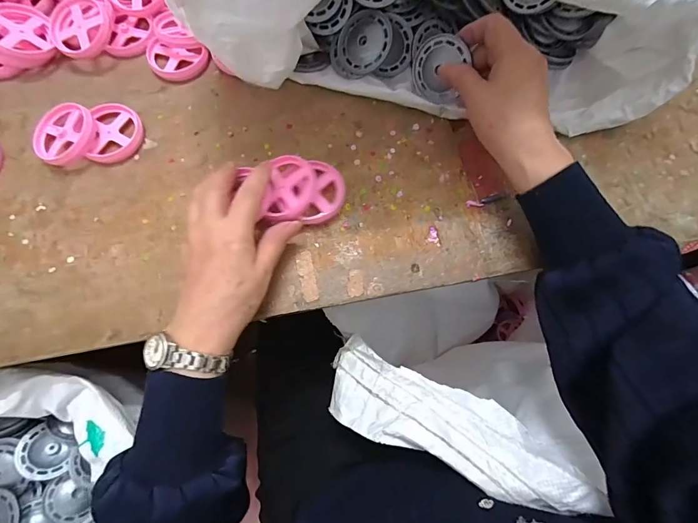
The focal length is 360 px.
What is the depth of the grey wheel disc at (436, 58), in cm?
35.0
